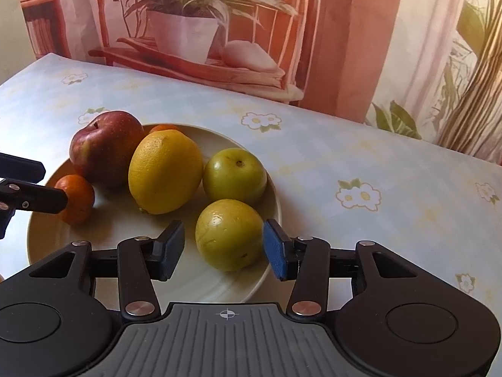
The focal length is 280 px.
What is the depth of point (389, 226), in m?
0.216
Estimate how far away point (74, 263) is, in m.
0.072
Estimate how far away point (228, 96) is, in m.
0.362
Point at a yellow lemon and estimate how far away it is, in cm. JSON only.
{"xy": [166, 166], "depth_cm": 18.9}
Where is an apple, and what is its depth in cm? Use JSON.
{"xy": [101, 149], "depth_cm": 20.2}
